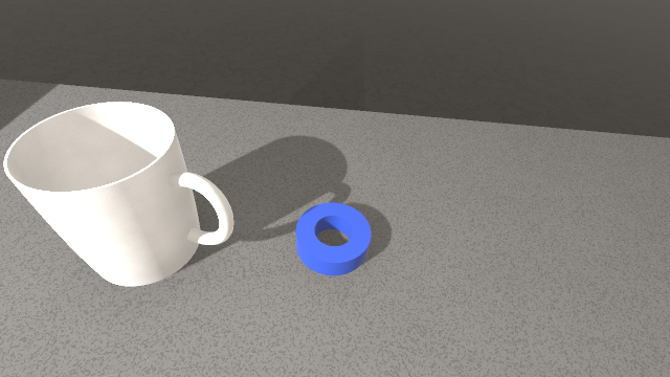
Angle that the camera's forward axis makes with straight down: 45 degrees
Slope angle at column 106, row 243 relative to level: 88 degrees
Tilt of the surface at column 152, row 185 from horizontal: 90 degrees
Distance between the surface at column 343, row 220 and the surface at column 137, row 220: 15.4 centimetres
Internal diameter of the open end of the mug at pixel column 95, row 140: 8.7 centimetres
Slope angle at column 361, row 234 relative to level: 0 degrees
